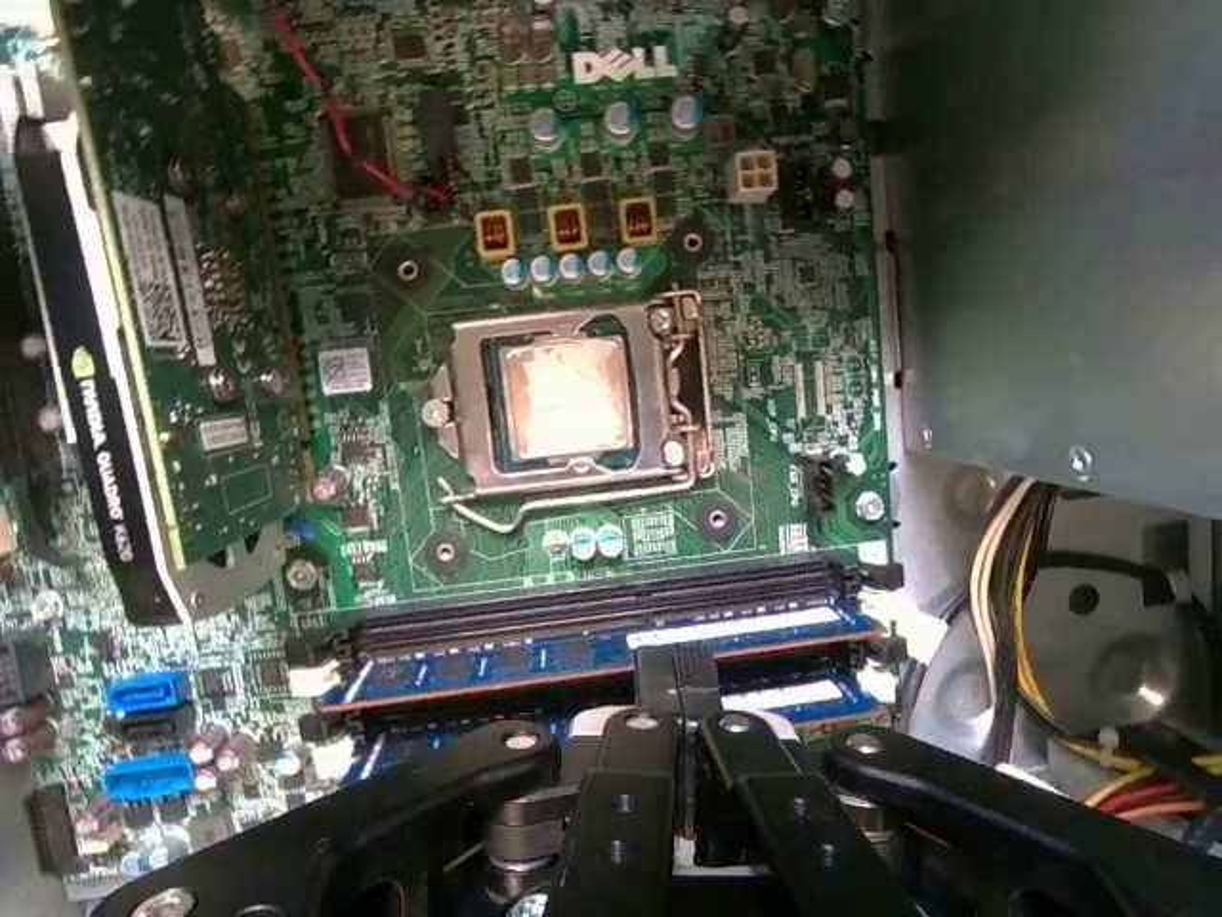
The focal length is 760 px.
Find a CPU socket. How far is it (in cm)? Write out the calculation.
Position in the image: (573, 402)
Opposite edges: (437, 433), (707, 393)
Span in pixels = sqrt((707 - 437)^2 + (433 - 393)^2) = 273 px
True span: about 7.3 cm
Depth = focal length * true span / span in pixels = 760 * 7.3 / 273 = 20.3 cm
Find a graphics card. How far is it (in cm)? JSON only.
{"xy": [115, 342], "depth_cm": 12.6}
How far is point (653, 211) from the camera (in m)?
0.19
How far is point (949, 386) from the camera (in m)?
0.19
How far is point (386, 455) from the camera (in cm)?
20.1
